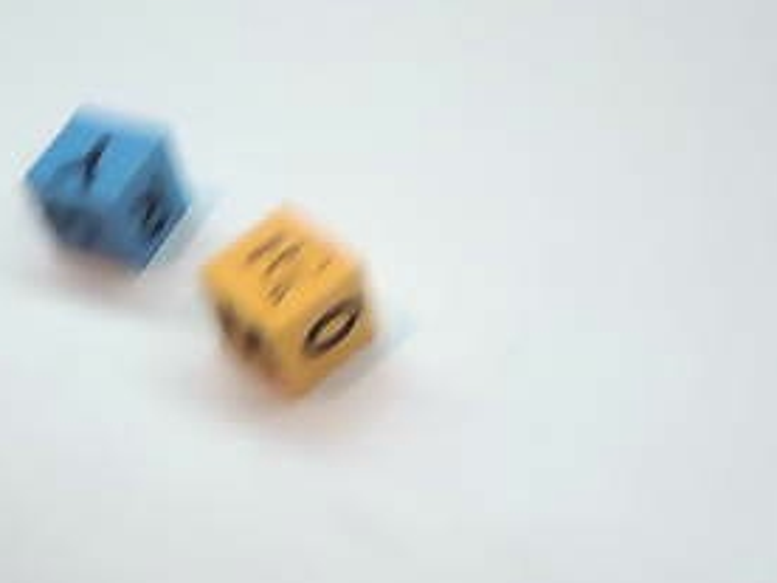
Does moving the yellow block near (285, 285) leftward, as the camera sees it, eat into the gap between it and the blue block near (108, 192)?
yes
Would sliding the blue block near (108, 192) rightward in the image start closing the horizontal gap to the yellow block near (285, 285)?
yes
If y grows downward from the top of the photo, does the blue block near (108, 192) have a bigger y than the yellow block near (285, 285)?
no
